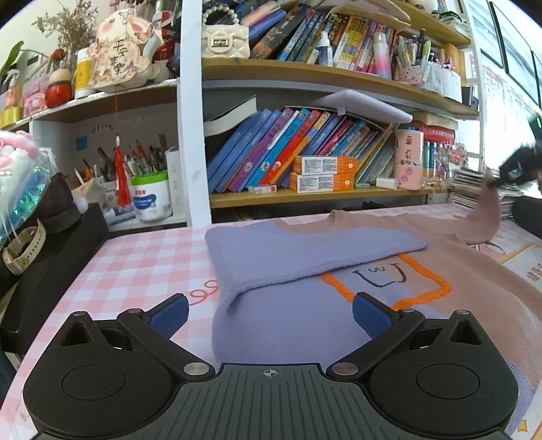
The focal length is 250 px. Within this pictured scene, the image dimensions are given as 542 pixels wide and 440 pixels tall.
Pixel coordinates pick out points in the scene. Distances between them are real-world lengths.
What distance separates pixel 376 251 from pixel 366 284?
9.0 centimetres

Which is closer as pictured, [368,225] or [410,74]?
[368,225]

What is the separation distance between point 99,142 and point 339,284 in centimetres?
78.6

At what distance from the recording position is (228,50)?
0.409m

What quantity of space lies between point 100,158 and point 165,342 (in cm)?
68.6

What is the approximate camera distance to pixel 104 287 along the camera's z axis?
10.84 inches

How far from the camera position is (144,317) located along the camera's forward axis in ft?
0.306

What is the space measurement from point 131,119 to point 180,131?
1.132 ft

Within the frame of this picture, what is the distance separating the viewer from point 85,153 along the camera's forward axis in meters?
0.614

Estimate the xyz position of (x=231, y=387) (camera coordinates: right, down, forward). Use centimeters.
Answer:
(-1.0, 3.9, 5.5)

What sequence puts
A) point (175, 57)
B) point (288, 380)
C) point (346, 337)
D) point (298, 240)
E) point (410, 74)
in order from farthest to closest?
point (410, 74), point (175, 57), point (298, 240), point (346, 337), point (288, 380)

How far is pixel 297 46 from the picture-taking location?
498 mm

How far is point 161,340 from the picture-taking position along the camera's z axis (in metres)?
0.074

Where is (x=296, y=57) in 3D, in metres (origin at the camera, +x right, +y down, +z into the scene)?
(0.061, -0.433, 0.508)

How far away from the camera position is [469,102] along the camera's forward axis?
574 mm

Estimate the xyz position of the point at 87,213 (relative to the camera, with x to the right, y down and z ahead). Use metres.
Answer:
(-0.354, -0.039, 0.393)

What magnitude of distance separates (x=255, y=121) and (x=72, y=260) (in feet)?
1.560

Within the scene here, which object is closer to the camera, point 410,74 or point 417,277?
point 417,277

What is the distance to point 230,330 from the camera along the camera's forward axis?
8.09 inches

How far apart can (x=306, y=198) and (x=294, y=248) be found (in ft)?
0.764

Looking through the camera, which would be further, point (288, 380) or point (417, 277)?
point (417, 277)

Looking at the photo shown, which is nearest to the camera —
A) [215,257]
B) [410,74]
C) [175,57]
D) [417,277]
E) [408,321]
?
[408,321]

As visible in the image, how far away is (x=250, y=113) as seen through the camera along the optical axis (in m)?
0.492
